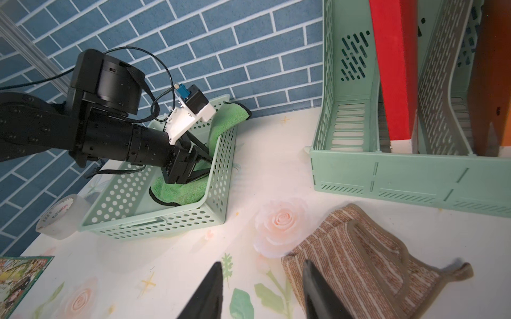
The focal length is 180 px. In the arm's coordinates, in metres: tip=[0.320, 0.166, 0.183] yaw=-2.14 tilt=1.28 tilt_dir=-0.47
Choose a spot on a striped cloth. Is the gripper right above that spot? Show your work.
Striped cloth: pixel (359, 248)
Going straight down, the gripper lands: below the image
Error right in the image: about 0.079 m
Error up in the image: about 0.058 m
Image right, in the arm's axes = (cos(yaw), sin(yaw)) = (cos(-2.14), sin(-2.14)) = (-0.539, -0.842)
Image up, in the arm's axes = (-sin(yaw), cos(yaw)) = (0.842, -0.539)
Move = error right * image right + error up * image up = 0.079 * (-0.539, -0.842) + 0.058 * (0.842, -0.539) = (0.006, -0.098) m
Target = tip + move = (0.320, 0.166) + (0.006, -0.098) = (0.326, 0.068) m
Distance to move = sqrt(0.006^2 + (-0.098)^2) = 0.098 m
Lined up (within 0.02 m)? 0.098 >= 0.02, so no
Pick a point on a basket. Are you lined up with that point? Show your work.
Basket: pixel (154, 221)
Going straight down, the gripper lands: below the image
Error right in the image: about -0.215 m
Error up in the image: about 0.117 m
Image right, in the arm's axes = (cos(yaw), sin(yaw)) = (cos(-2.14), sin(-2.14)) = (-0.539, -0.842)
Image up, in the arm's axes = (-sin(yaw), cos(yaw)) = (0.842, -0.539)
Move = error right * image right + error up * image up = -0.215 * (-0.539, -0.842) + 0.117 * (0.842, -0.539) = (0.214, 0.118) m
Target = tip + move = (0.320, 0.166) + (0.214, 0.118) = (0.534, 0.284) m
Distance to move = sqrt(0.214^2 + 0.118^2) = 0.244 m
Lined up (within 0.02 m)? 0.244 >= 0.02, so no
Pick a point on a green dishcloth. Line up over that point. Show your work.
Green dishcloth: pixel (179, 193)
Going straight down, the gripper lands: below the image
Error right in the image: about -0.230 m
Error up in the image: about 0.205 m
Image right, in the arm's axes = (cos(yaw), sin(yaw)) = (cos(-2.14), sin(-2.14)) = (-0.539, -0.842)
Image up, in the arm's axes = (-sin(yaw), cos(yaw)) = (0.842, -0.539)
Move = error right * image right + error up * image up = -0.230 * (-0.539, -0.842) + 0.205 * (0.842, -0.539) = (0.297, 0.083) m
Target = tip + move = (0.320, 0.166) + (0.297, 0.083) = (0.617, 0.249) m
Distance to move = sqrt(0.297^2 + 0.083^2) = 0.308 m
Lined up before the move (within 0.02 m)? 0.308 >= 0.02, so no
